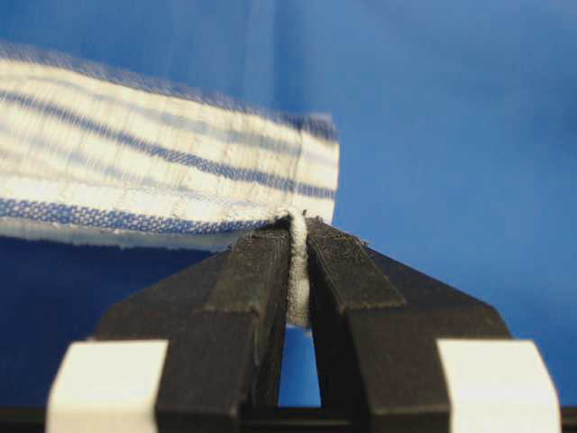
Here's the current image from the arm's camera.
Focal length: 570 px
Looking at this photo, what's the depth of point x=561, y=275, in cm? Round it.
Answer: 25
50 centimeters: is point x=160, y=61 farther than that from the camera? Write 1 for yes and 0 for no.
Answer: 0
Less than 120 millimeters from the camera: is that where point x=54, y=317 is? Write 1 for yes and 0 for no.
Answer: 0
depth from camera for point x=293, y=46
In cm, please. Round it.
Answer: 25
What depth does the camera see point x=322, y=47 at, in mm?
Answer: 257
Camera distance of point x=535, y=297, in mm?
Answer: 245
